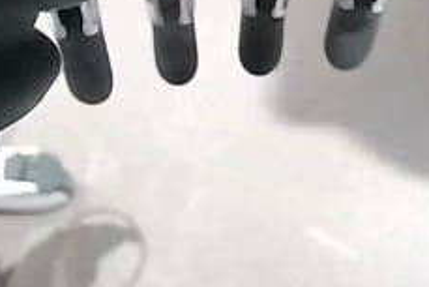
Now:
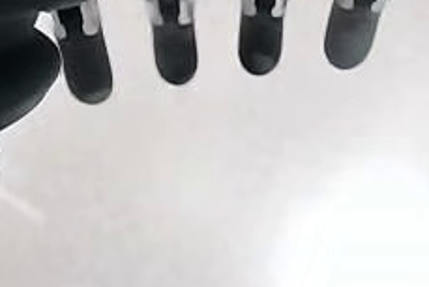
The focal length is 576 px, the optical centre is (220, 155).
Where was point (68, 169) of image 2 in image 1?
[356, 181]
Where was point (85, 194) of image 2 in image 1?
[374, 206]
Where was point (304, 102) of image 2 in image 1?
out of view
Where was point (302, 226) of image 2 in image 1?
out of view
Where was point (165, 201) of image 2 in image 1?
out of view
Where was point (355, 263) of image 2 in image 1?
out of view
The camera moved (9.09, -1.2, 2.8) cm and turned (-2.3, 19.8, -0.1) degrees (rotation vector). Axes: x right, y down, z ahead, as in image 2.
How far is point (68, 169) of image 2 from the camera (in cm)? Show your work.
Same point in image 1: (356, 181)
Lens distortion: small
Without the rotation = (356, 181) rotated by (2.3, -19.8, 0.1) degrees = (154, 157)
Disparity in x = 154 - 68 = 86 px
Pixels from centre = 154 - 220 = -66 px
Depth = (focal length * move right - pixels from centre * move ahead) / disparity = (576 * 9.09 - (-66) * 2.8) / 86 = (5235.84 - (-184.8)) / 86 = 5420.64 / 86 = 63.0 cm
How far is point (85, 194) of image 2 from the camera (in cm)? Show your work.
Same point in image 1: (374, 206)
Lens distortion: small
Without the rotation = (374, 206) rotated by (2.3, -19.8, 0.1) degrees = (171, 181)
Disparity in x = 171 - 85 = 86 px
Pixels from centre = 171 - 220 = -49 px
Depth = (focal length * move right - pixels from centre * move ahead) / disparity = (576 * 9.09 - (-49) * 2.8) / 86 = (5235.84 - (-137.2)) / 86 = 5373.04 / 86 = 62.5 cm
